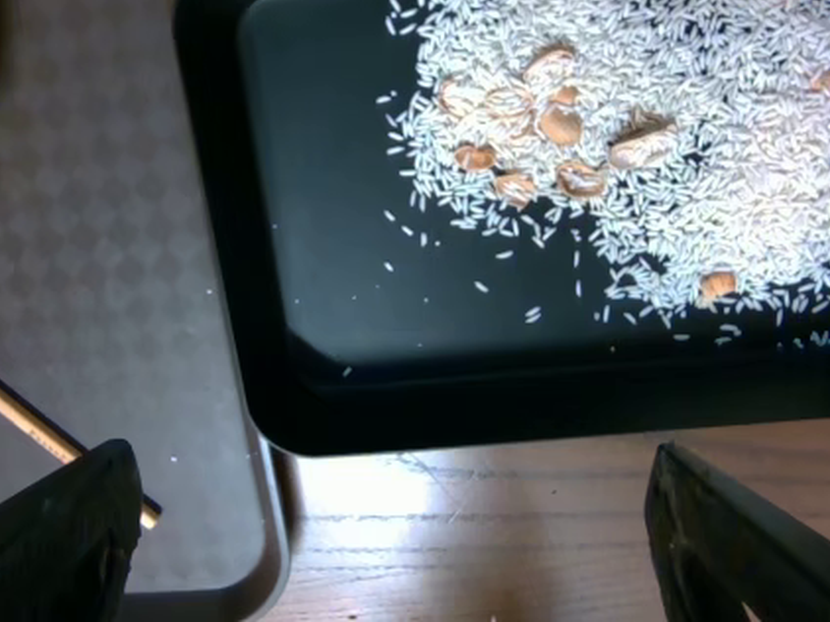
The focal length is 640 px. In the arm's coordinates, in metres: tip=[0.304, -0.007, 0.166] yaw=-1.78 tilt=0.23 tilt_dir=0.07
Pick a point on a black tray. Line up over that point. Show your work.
Black tray: pixel (288, 52)
Where the gripper would land: (415, 263)
Error right in the picture ~ -0.052 m
Error up in the picture ~ 0.084 m
Picture right, in the arm's axes = (cos(yaw), sin(yaw)) = (cos(-1.78), sin(-1.78)) = (-0.208, -0.978)
Picture up, in the arm's axes = (-sin(yaw), cos(yaw)) = (0.978, -0.208)
Move = error right * picture right + error up * picture up = -0.052 * (-0.208, -0.978) + 0.084 * (0.978, -0.208) = (0.093, 0.033) m
New position = tip + move = (0.304, -0.007) + (0.093, 0.033) = (0.397, 0.026) m
Length of the move = sqrt(0.093**2 + 0.033**2) = 0.099 m
Already lined up (within 0.02 m)? 0.099 >= 0.02, so no
